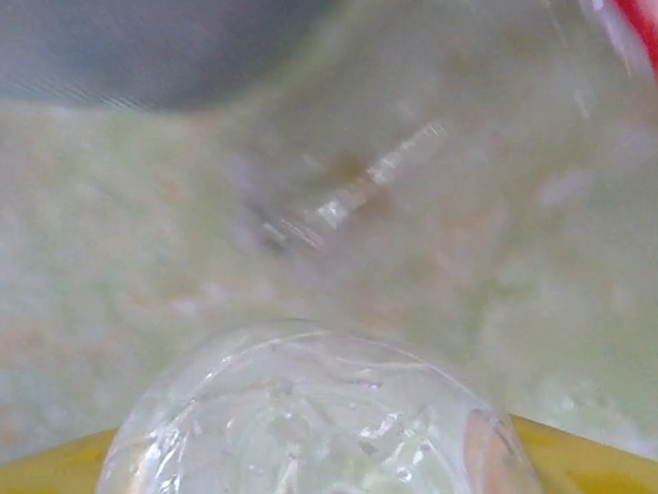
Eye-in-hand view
- lens-to-pixel (575, 101) distance (inches): 7
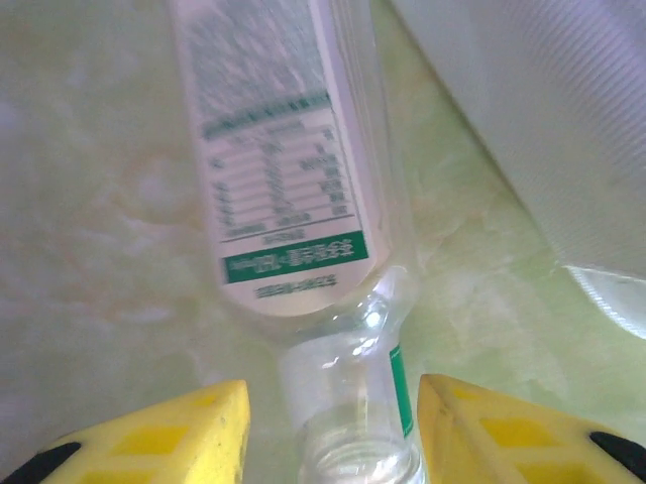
- lens-to-pixel (151, 387) distance (inches): 7
